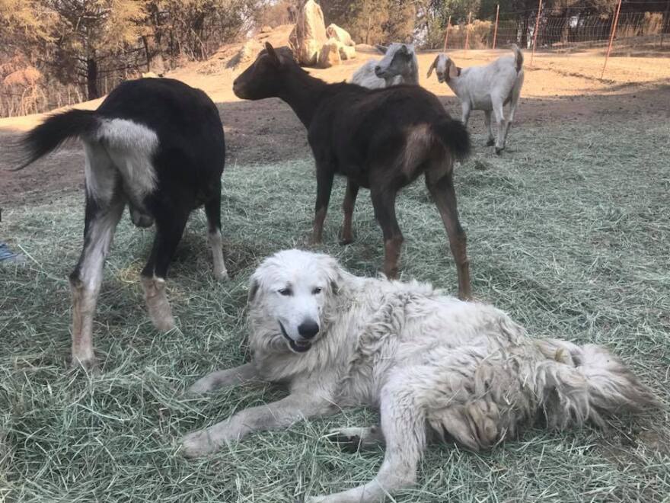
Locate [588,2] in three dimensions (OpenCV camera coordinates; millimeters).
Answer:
(14047, -13794, 26297)

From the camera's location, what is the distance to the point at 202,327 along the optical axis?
356cm

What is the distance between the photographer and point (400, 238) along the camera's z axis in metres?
3.98

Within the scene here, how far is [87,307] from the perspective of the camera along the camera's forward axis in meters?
3.03

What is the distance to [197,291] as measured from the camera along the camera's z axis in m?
4.09

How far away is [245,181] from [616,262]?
5.24 metres

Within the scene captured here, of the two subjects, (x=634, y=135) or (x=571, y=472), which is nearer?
(x=571, y=472)

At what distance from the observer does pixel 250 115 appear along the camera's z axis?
13633 millimetres

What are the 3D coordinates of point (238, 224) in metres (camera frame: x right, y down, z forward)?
(-1.13, -0.32, 5.56)

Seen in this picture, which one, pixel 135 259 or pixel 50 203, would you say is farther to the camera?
pixel 50 203

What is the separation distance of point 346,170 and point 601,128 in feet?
28.2

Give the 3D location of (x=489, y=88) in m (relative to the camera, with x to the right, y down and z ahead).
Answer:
(3.26, -3.44, 9.98)

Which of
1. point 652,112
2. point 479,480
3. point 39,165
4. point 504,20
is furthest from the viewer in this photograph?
point 504,20

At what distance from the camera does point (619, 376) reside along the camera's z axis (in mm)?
2586

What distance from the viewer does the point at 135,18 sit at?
22.6 meters

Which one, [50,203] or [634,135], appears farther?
[634,135]

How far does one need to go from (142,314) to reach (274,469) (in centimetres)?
188

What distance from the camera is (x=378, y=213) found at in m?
4.03

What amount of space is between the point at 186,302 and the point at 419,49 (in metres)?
29.6

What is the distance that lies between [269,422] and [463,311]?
4.22ft

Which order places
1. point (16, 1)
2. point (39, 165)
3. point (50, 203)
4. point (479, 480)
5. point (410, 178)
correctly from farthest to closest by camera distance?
point (16, 1)
point (39, 165)
point (50, 203)
point (410, 178)
point (479, 480)

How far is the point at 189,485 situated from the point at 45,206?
578cm

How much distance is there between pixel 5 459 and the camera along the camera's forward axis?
2.24 metres
